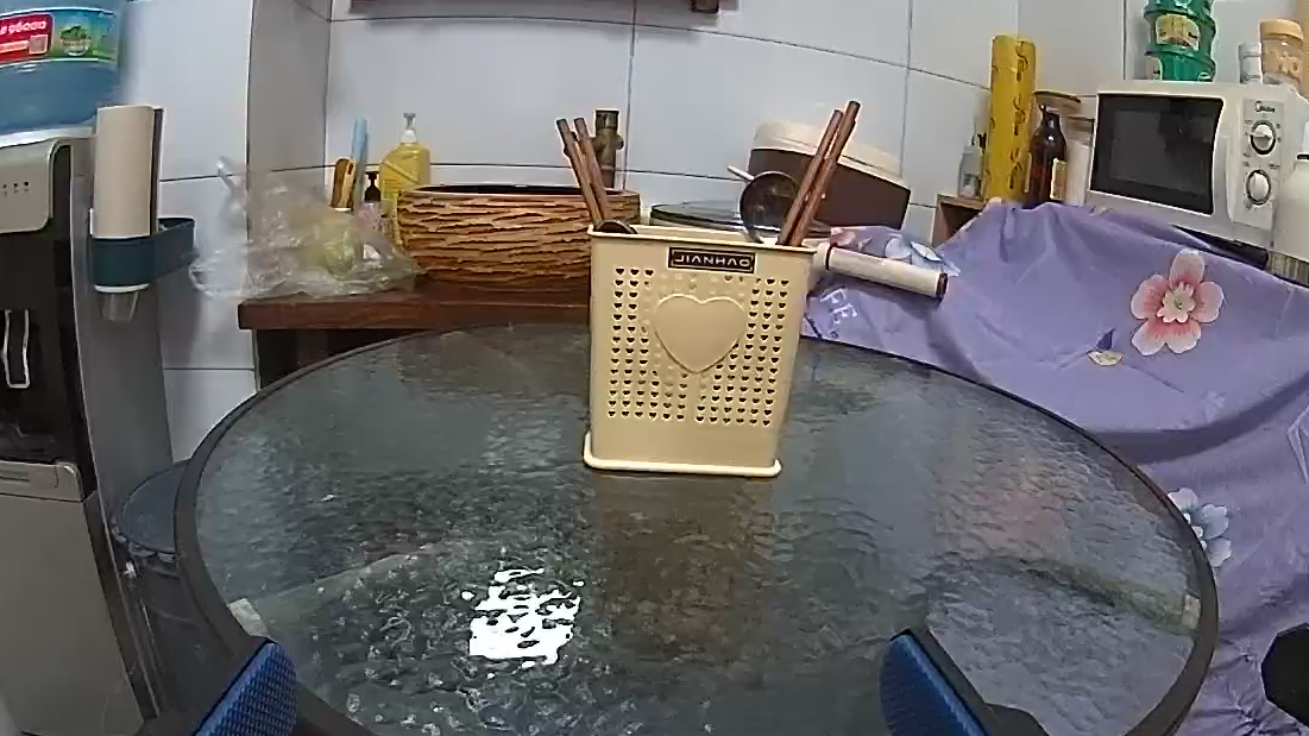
Ignore everything else; how wide is the cream plastic utensil holder at (x=694, y=312)?
a: 194mm
b: 130mm
-> b
How far from the camera would you say the woven basket at (x=503, y=237) is?
a: 633mm
b: 978mm
-> b
Of the two, the cream plastic utensil holder at (x=694, y=312) and the purple floral cloth at (x=1083, y=333), which is closest to the camera?
a: the cream plastic utensil holder
b: the purple floral cloth
-> a
